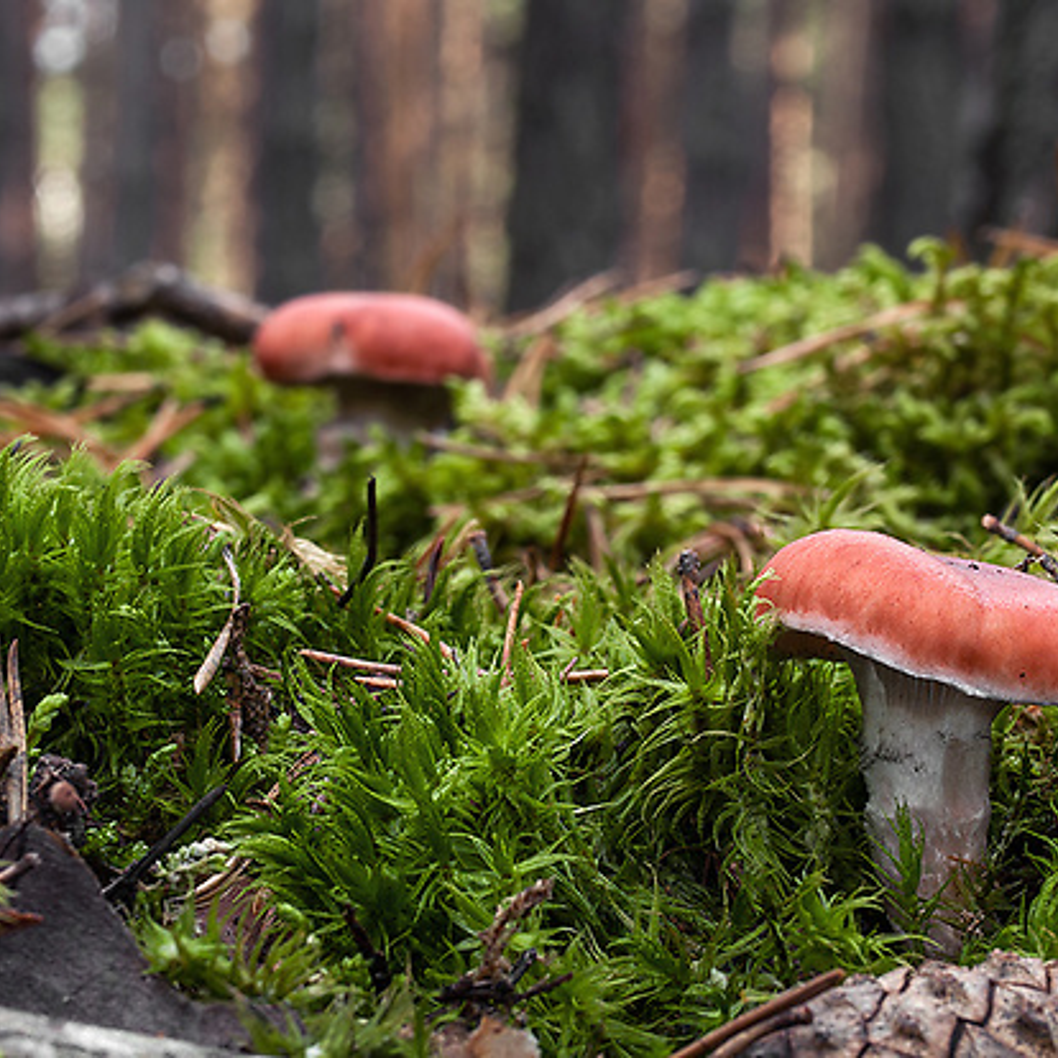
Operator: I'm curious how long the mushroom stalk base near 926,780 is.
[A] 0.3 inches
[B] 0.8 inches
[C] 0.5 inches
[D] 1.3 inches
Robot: D
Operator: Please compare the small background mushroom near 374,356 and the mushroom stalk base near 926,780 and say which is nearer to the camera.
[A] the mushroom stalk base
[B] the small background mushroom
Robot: A
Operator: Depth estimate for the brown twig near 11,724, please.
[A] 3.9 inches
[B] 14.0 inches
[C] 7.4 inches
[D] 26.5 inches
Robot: C
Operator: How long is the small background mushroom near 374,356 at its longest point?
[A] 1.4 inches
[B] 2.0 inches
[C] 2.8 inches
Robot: B
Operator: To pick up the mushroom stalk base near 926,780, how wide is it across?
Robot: 0.6 inches
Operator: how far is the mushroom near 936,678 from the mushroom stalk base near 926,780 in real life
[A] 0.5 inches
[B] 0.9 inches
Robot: B
